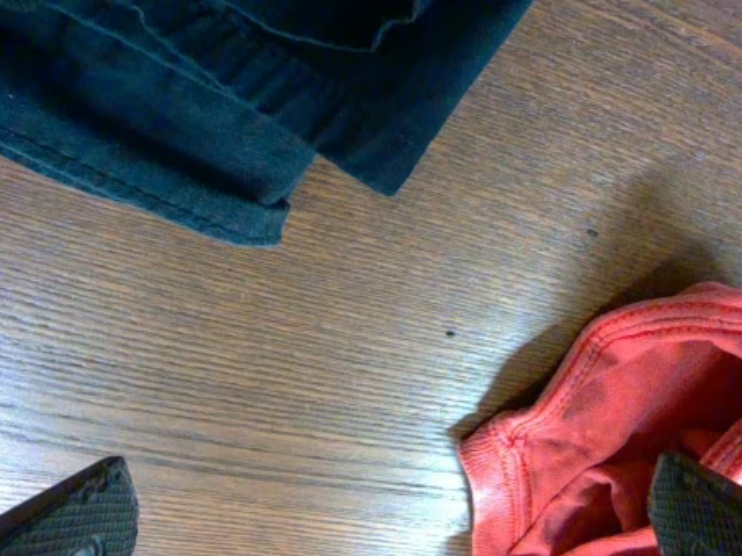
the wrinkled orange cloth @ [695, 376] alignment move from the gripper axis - 97 mm to the right, then 27 mm down
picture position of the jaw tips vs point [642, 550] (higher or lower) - higher
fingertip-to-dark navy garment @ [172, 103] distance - 82 mm
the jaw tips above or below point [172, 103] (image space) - below
